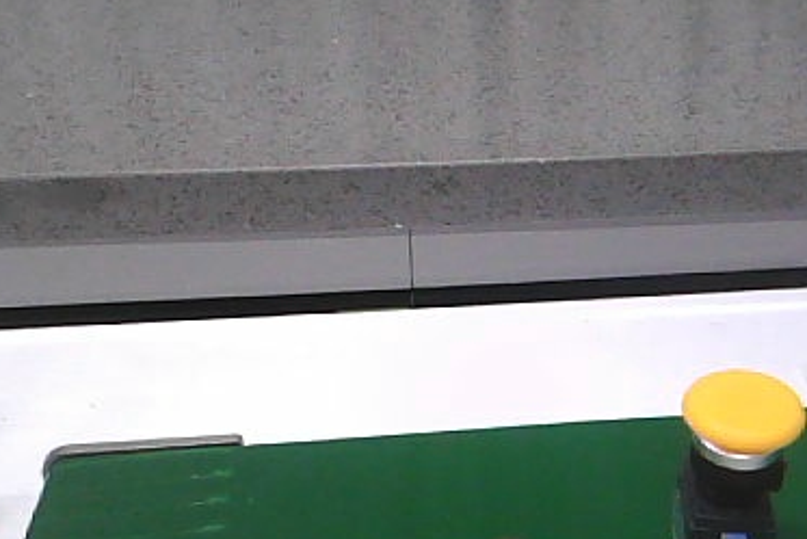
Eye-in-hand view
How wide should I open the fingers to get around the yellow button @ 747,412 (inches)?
roughly 1.5 in
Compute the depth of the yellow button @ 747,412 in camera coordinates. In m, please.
roughly 0.340 m
